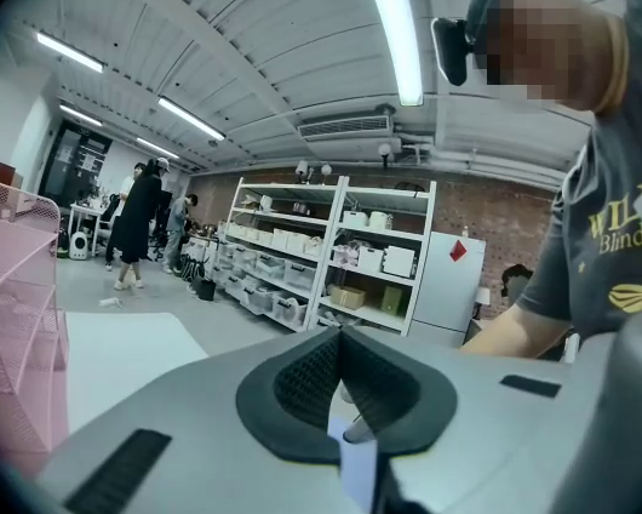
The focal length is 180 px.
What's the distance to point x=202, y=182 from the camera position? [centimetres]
500.4 centimetres from the camera.
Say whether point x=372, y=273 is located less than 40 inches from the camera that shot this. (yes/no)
no
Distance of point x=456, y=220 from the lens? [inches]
Close to 75.7 inches.
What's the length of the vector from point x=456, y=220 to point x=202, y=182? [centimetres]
Looks like 652.3 centimetres.
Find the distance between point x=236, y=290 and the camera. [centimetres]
It's 238.1 centimetres away.
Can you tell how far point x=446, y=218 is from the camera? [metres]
1.983 metres from the camera.
